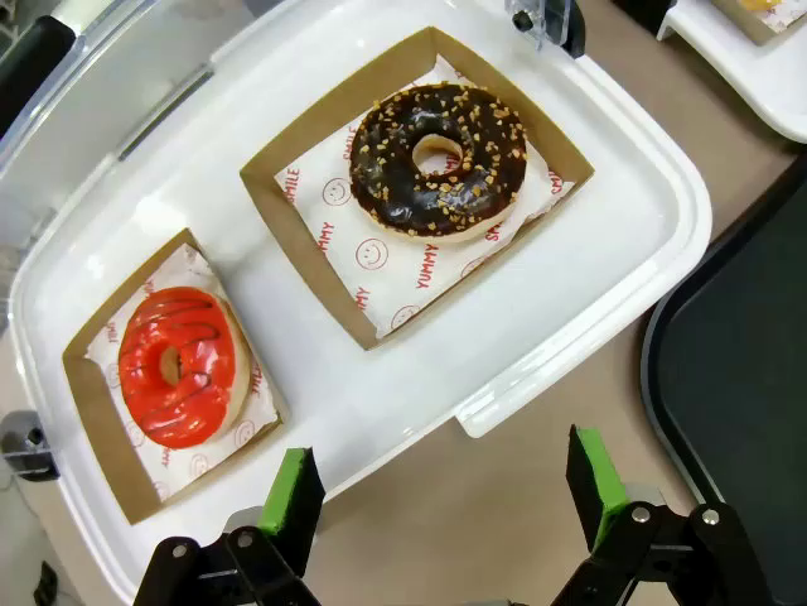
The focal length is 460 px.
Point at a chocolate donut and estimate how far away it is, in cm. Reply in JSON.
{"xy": [449, 207], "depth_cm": 20.7}
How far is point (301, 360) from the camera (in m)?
0.25
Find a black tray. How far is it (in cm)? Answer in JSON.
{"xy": [724, 350], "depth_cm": 20.9}
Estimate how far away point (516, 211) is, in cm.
22.2
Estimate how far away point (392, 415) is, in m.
0.23
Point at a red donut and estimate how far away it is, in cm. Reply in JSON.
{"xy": [183, 359], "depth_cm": 22.5}
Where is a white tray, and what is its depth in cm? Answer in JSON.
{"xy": [618, 246], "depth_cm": 22.1}
